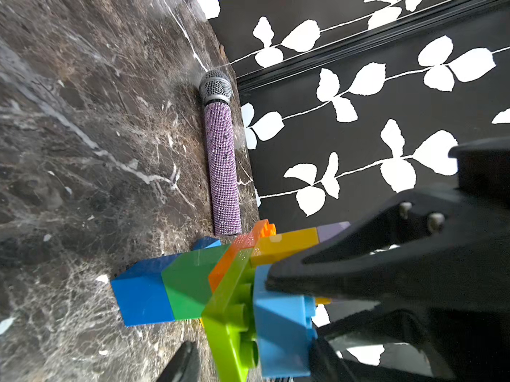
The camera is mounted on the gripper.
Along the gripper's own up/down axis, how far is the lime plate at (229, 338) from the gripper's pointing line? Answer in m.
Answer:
0.007 up
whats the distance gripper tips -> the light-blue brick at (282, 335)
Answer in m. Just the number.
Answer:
0.014
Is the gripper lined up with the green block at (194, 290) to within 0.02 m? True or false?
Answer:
false
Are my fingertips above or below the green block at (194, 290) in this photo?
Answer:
below
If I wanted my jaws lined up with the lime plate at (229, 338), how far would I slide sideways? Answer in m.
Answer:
0.008 to the left
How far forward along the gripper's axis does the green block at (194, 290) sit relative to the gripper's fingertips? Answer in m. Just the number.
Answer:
0.049
